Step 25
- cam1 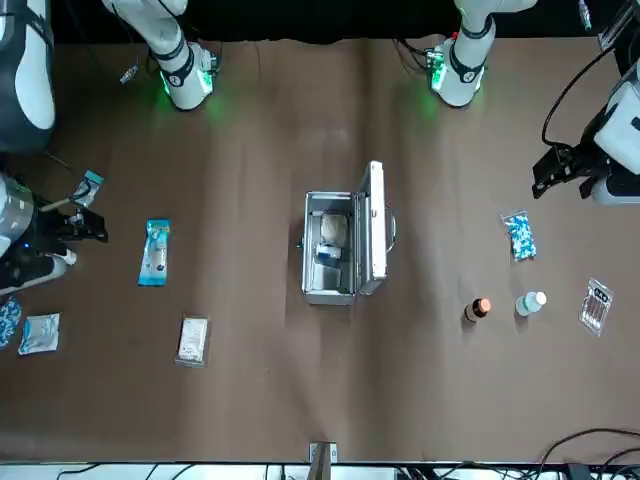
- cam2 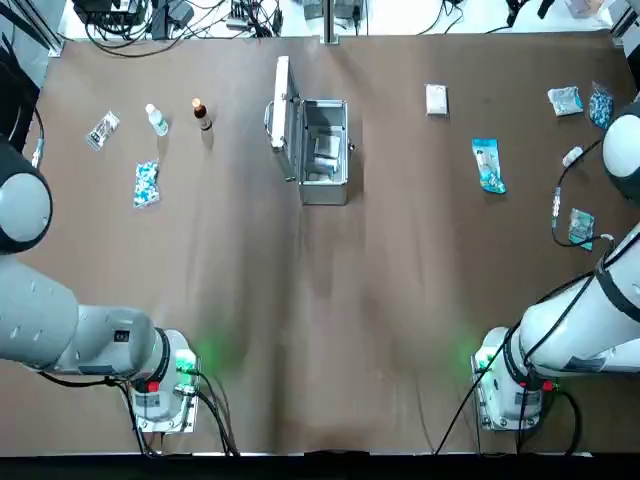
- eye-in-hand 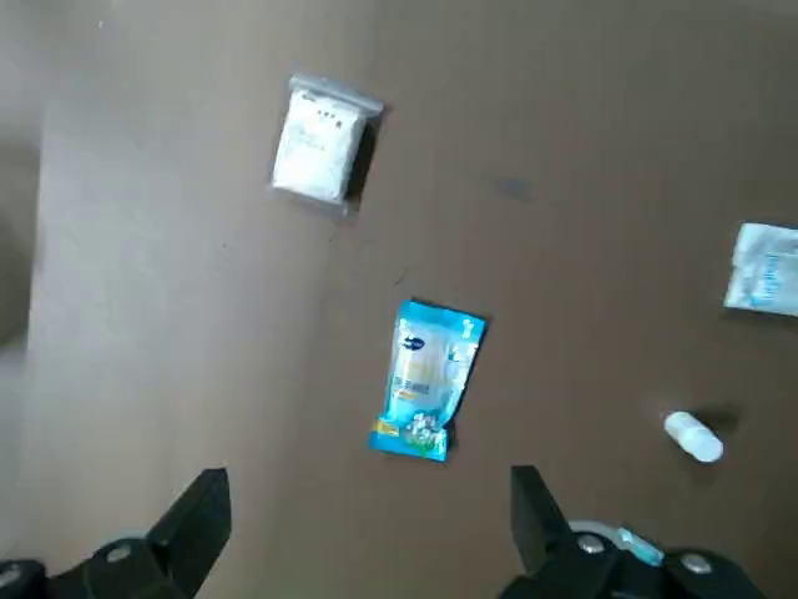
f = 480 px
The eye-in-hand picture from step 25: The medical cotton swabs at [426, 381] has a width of 8.6 centimeters.
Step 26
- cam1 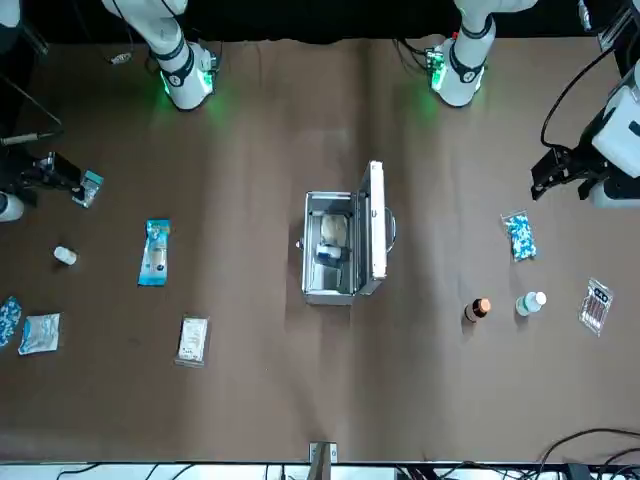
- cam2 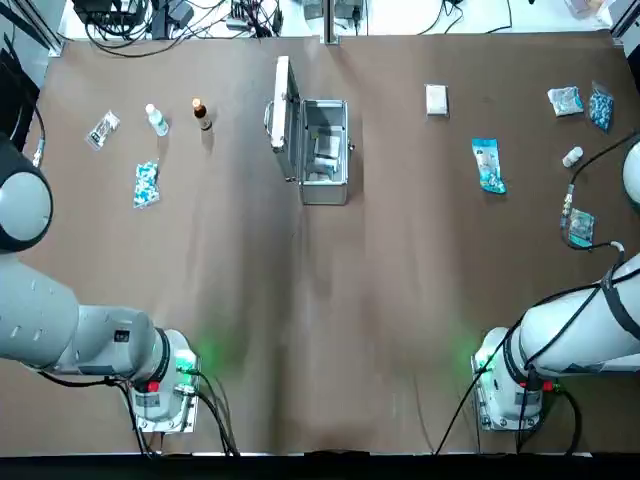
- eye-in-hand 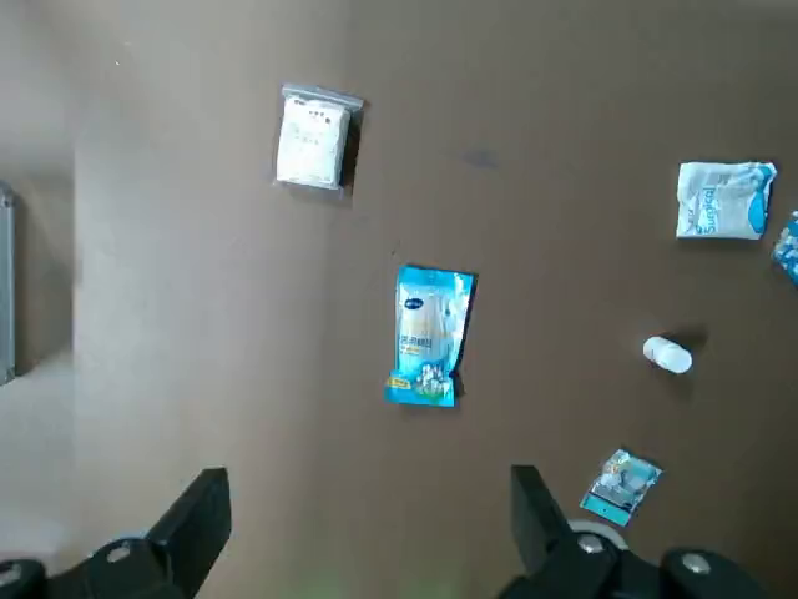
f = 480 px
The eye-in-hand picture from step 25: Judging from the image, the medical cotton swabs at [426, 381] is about 17.7 centimeters long.
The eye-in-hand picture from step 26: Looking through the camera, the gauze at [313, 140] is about 54.8 centimeters away.
